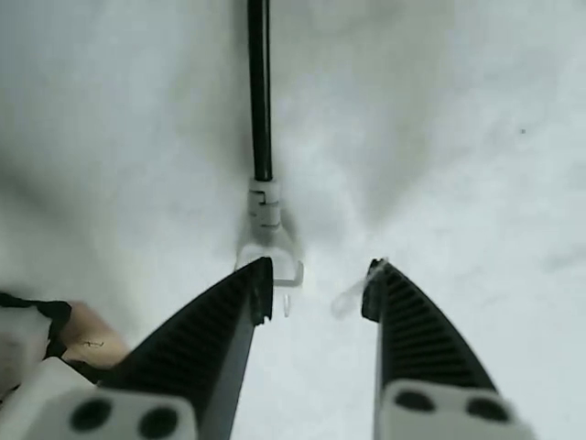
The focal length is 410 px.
Please estimate how far the point at (573, 153) lies from the point at (464, 139). [m] -> Approximately 0.031 metres.
Estimate the camera's range to the point at (139, 403). [m] -> Approximately 0.075 metres.
Tell which is farther away: the point at (315, 405) or the point at (287, 60). -> The point at (315, 405).
Which is farther out, the point at (464, 139) or the point at (347, 296)? -> The point at (347, 296).
